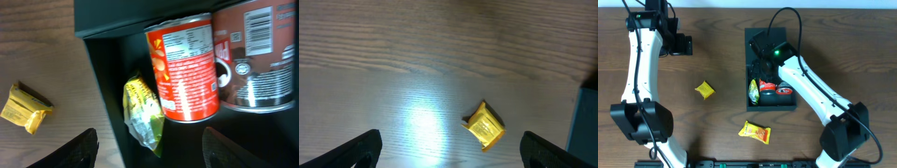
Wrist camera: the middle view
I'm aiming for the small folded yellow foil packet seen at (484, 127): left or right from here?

right

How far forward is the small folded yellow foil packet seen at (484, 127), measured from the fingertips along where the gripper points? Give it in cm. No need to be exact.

14

